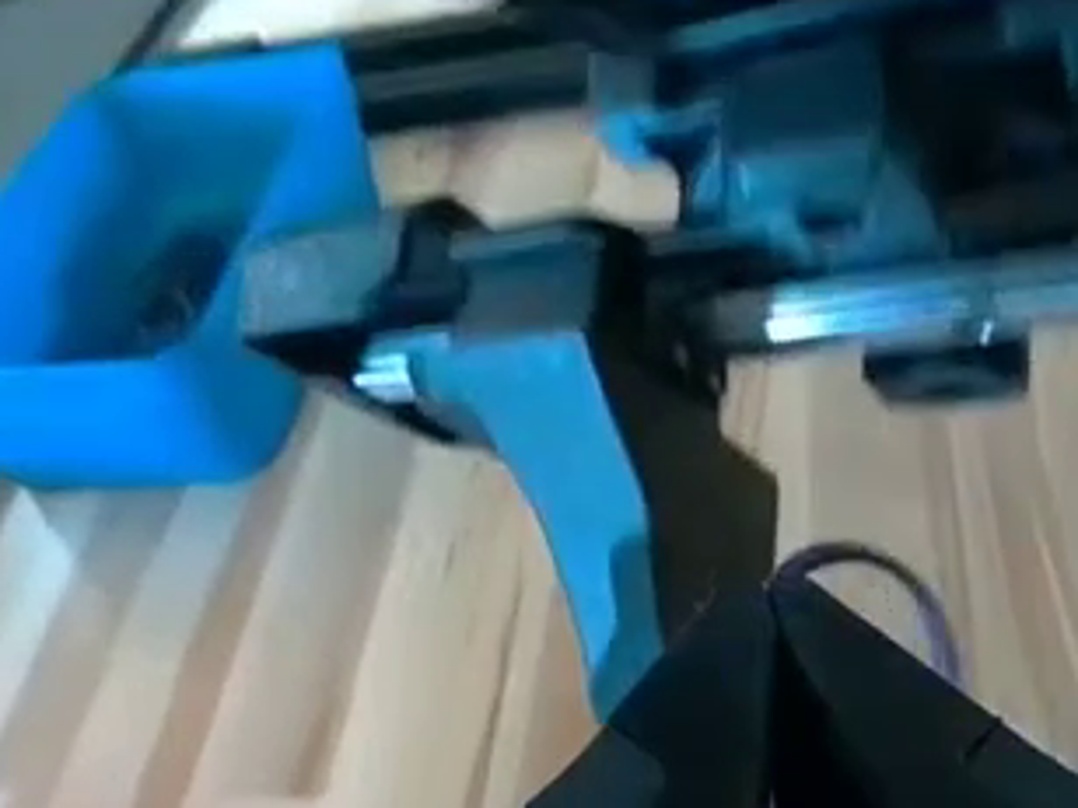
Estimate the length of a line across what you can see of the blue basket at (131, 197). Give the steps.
Real size ≈ 20.8 cm
Edge pixels: (19, 479), (338, 53)
Size in the image = √((338 − 19)² + (479 − 53)²) = 532 px
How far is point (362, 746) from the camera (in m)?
0.32
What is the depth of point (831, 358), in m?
0.39
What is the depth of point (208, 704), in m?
0.34
